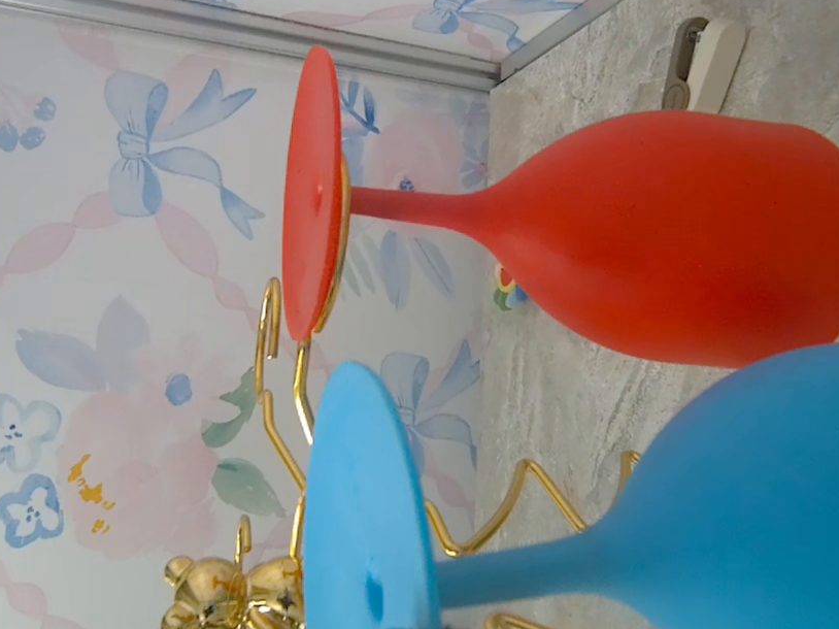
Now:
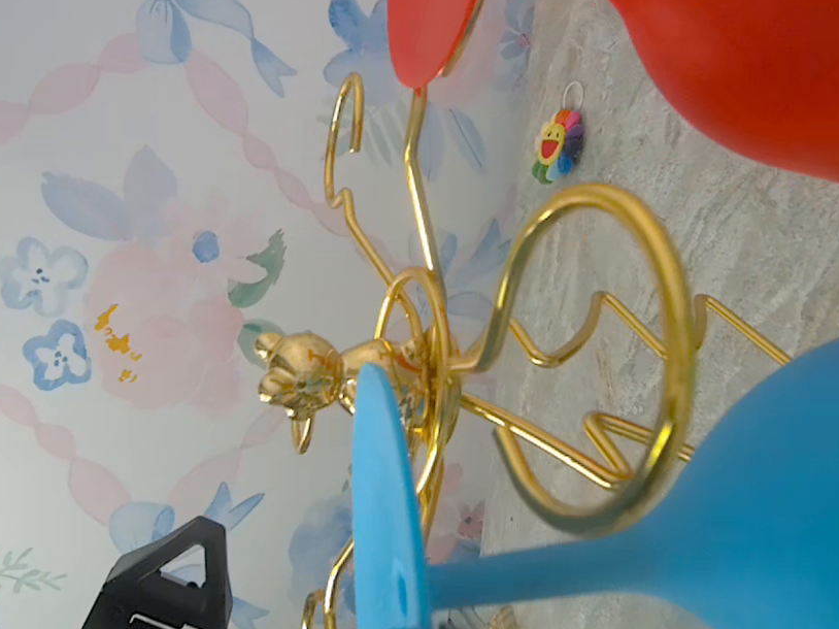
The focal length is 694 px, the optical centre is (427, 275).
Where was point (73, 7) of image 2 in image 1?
[49, 172]
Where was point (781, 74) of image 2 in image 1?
[630, 301]
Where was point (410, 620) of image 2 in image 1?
on the gripper
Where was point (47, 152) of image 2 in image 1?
[22, 310]
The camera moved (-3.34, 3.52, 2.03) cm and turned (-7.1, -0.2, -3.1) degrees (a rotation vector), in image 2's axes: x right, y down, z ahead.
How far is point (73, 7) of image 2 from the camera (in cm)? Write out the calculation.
Match in image 1: (49, 172)
Lens distortion: small, but non-square pixels can throw off triangulation
Depth: about 65.5 cm
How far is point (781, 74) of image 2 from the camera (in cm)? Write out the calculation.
Match in image 1: (630, 301)
Lens distortion: small, but non-square pixels can throw off triangulation
Depth: about 18.3 cm
